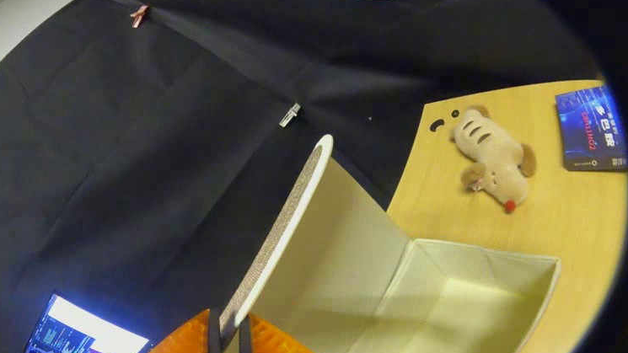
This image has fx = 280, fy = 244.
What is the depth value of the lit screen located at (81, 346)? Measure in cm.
42.6

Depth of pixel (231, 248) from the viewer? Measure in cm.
82.4

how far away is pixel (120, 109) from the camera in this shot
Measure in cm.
69.3

